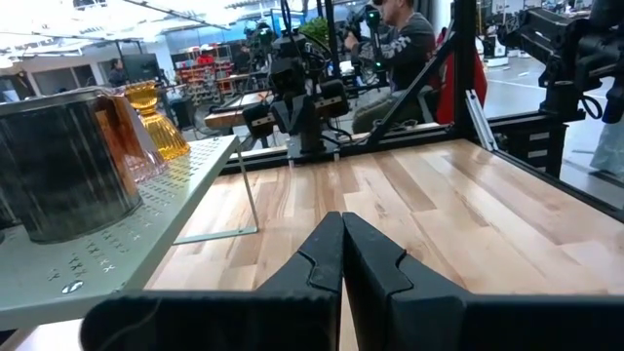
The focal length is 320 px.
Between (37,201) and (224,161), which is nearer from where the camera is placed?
(37,201)

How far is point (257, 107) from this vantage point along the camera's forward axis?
0.572m

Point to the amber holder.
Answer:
(157, 121)

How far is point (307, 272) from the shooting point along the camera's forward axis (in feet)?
0.217

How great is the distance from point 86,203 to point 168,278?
23.4 cm

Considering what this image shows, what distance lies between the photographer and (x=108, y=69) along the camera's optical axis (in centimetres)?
360.8

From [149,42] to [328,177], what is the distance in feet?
12.750

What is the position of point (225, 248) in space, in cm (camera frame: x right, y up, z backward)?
(-12.9, -10.2, -46.2)

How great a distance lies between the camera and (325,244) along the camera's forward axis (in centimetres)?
8.0

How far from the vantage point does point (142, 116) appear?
0.376 metres

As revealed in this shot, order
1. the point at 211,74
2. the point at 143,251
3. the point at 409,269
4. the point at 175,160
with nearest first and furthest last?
the point at 409,269 < the point at 143,251 < the point at 175,160 < the point at 211,74

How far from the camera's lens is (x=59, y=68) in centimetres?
357.1

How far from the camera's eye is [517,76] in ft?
11.826

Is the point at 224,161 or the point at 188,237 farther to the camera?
the point at 188,237

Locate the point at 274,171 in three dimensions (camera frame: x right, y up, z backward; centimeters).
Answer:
(-9.4, 1.7, -74.9)

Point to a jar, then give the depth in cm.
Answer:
(63, 161), 20.2 cm

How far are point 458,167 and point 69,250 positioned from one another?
1.924 ft

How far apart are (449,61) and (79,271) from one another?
75.0 centimetres

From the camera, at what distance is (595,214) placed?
393mm
